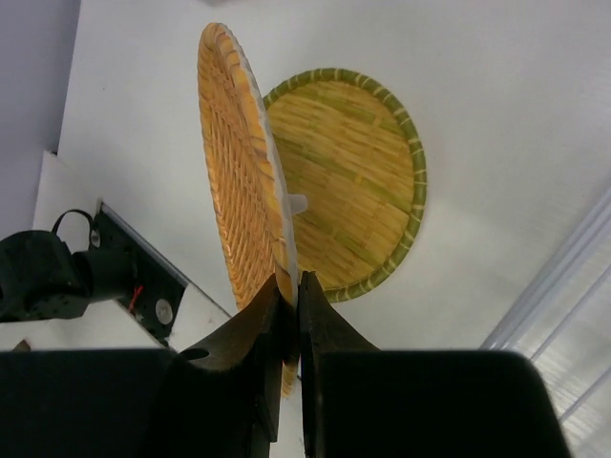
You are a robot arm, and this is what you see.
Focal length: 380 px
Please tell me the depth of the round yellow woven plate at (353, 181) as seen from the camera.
Roughly 27.4 cm.
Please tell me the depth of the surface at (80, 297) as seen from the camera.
Roughly 38.4 cm.
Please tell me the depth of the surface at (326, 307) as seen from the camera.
Roughly 10.3 cm.
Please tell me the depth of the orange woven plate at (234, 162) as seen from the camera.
Roughly 19.5 cm.
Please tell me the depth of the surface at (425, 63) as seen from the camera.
Roughly 25.3 cm.
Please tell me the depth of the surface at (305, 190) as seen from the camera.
Roughly 30.0 cm.
